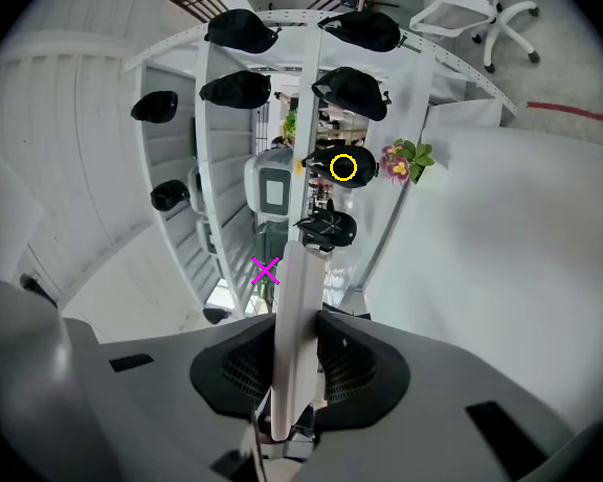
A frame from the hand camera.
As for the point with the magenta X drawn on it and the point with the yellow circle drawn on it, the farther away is the point with the magenta X drawn on it.
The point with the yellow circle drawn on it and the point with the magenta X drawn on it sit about 0.923 m from each other.
